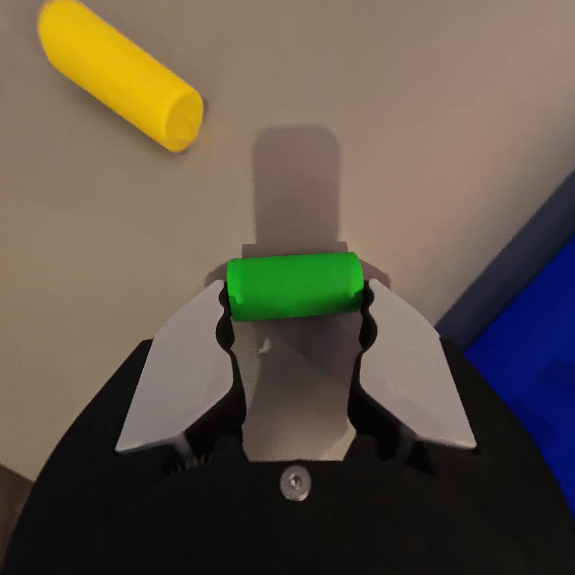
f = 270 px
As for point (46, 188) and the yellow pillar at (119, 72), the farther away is point (46, 188).
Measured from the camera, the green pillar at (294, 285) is 12 cm away.
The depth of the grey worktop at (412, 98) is 14 cm.
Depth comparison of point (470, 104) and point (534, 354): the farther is point (470, 104).
